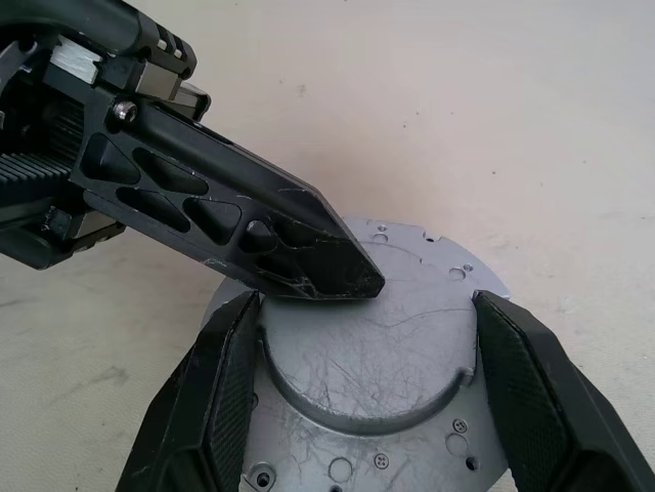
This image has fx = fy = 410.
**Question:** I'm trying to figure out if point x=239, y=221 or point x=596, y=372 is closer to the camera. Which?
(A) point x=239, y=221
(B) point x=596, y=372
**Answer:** (A)

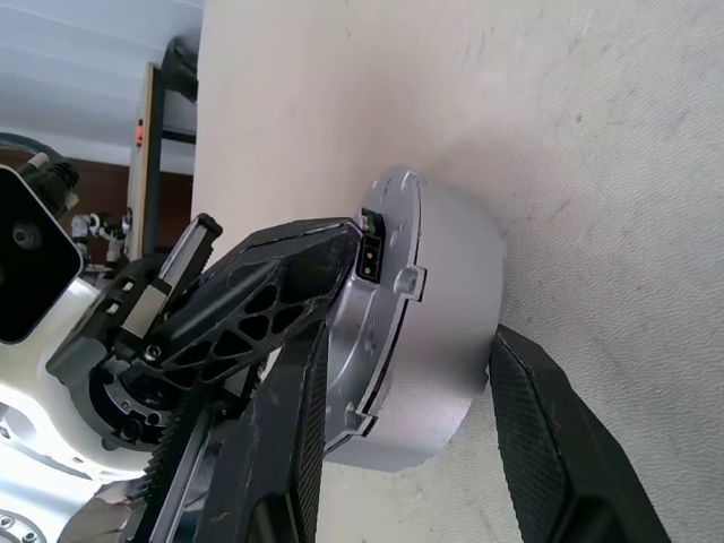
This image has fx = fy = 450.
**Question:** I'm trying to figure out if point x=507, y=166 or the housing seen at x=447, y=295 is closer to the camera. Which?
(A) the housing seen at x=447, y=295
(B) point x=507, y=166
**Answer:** (A)

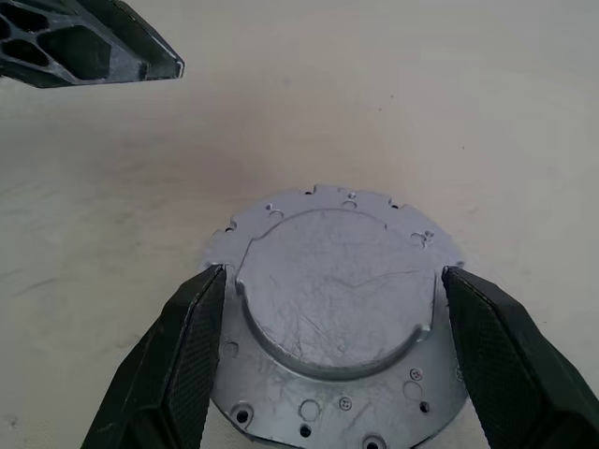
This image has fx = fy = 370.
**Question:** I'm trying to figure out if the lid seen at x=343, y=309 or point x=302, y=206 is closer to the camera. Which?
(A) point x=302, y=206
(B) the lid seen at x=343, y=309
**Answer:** (B)

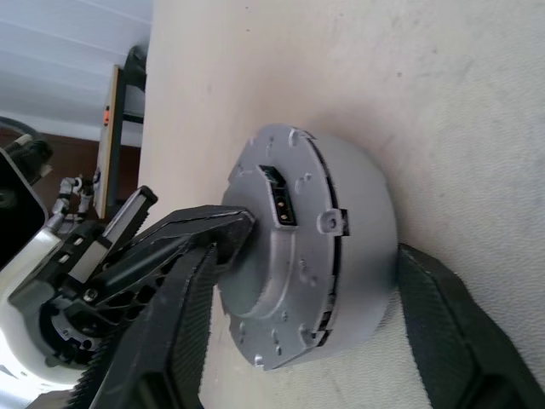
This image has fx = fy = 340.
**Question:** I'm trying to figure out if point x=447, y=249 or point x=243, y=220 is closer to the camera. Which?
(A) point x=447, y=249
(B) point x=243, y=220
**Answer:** (A)

